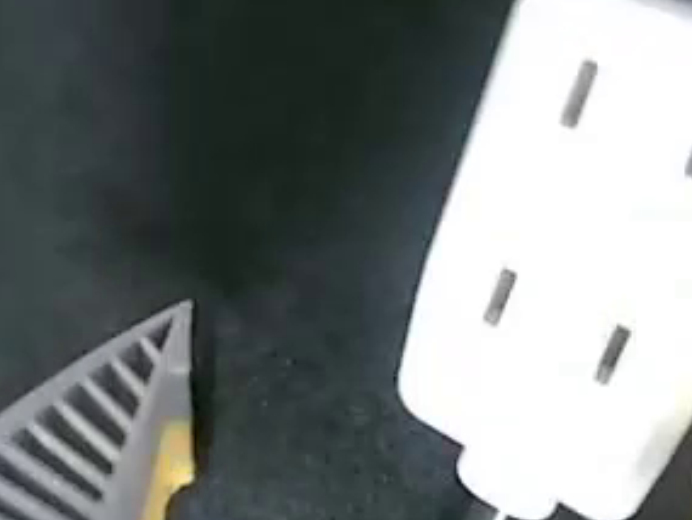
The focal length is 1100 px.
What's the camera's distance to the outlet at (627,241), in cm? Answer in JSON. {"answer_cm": 12.1}
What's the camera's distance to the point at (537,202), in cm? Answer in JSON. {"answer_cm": 12.2}
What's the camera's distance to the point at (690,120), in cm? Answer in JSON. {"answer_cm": 11.5}
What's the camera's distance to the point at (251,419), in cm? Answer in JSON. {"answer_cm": 14.5}
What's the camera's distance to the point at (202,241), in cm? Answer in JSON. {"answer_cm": 13.7}
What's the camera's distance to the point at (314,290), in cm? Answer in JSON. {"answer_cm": 13.8}
